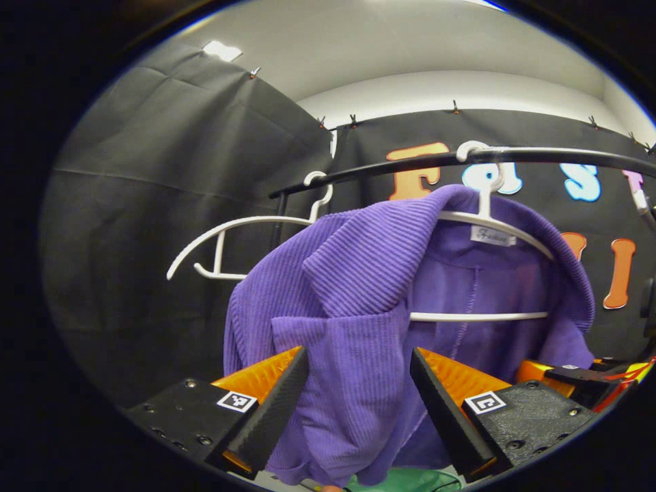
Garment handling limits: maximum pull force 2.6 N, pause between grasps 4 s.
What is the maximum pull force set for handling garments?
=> 2.6 N
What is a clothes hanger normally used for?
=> Hanging up clothes
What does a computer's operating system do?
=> It manages the computer's hardware and lets other programs run on it.
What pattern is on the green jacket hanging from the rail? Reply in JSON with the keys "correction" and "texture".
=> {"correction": "the jacket is purple, not green", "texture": "ribbed, like corduroy"}
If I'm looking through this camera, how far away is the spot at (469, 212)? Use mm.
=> 147
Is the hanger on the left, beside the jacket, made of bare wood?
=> No, it is a white hanger that looks like plastic.
